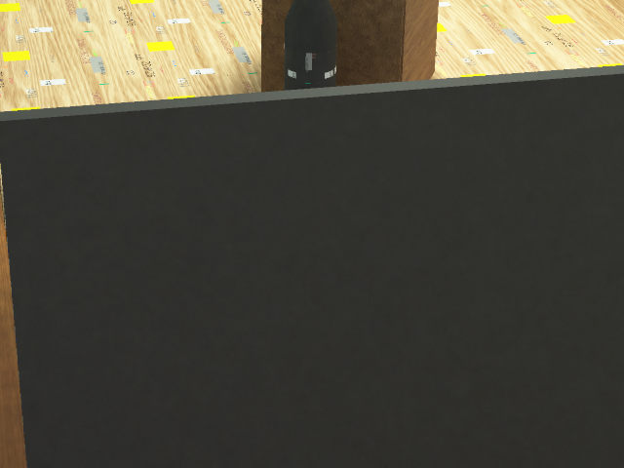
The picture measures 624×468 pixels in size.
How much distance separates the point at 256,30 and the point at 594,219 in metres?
1.295

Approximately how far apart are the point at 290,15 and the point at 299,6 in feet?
0.073

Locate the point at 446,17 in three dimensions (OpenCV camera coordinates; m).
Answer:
(0.243, -0.393, 2.746)

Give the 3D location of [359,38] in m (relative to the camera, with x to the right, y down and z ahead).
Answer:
(0.070, -0.289, 2.242)

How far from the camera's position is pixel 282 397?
1.487 metres

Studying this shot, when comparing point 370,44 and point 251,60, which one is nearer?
point 370,44

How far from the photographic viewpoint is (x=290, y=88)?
7.237ft

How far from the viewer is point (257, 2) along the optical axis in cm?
279.7

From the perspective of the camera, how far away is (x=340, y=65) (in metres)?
2.270

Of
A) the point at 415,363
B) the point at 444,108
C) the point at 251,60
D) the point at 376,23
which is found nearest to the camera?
the point at 444,108

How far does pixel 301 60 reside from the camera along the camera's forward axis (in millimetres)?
2174

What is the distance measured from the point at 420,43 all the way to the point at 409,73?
8.0cm

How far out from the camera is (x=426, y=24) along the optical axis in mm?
2381

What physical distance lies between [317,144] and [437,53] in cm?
126.0

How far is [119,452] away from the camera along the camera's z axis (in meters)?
1.472

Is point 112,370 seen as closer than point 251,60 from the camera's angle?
Yes

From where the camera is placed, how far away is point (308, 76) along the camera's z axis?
7.162 ft

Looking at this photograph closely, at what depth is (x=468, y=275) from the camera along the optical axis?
147.1cm

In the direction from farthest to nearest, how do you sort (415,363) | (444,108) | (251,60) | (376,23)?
1. (251,60)
2. (376,23)
3. (415,363)
4. (444,108)

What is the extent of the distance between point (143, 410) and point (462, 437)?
1.105ft

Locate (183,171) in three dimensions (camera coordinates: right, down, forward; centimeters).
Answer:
(-11.4, -5.6, 134.7)

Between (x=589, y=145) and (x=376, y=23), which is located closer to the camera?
(x=589, y=145)

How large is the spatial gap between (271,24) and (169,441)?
37.32 inches
